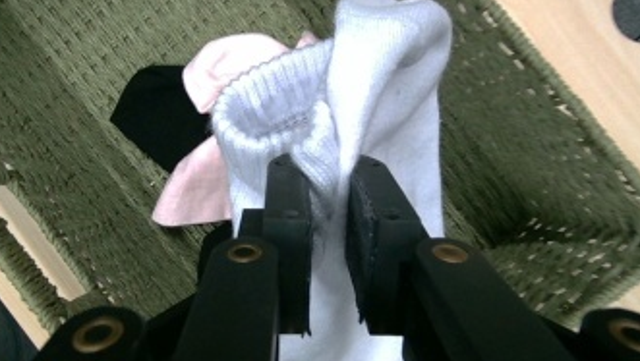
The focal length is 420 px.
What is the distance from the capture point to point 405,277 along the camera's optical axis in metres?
0.079

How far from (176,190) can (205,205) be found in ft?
0.075

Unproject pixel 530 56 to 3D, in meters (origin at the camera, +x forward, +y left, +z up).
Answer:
(0.197, -0.096, 0.057)

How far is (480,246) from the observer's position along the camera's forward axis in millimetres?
314

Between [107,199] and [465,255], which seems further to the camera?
[107,199]

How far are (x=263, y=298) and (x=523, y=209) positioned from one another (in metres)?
0.295

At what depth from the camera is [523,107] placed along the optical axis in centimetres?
22.9

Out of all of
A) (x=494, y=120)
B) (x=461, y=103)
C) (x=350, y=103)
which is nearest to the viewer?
(x=350, y=103)

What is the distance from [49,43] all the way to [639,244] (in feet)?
1.279

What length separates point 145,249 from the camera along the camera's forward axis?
0.307m

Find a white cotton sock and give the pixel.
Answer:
(381, 95)

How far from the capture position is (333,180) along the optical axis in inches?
3.89

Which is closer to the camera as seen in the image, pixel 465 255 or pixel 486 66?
pixel 465 255

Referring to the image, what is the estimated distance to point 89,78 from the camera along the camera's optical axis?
0.984ft

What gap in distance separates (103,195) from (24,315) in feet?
0.377

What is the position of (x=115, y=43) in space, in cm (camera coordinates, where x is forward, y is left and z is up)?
(29.9, 15.4, 10.3)

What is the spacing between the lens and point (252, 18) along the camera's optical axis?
0.304m

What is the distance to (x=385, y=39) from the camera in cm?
9.2
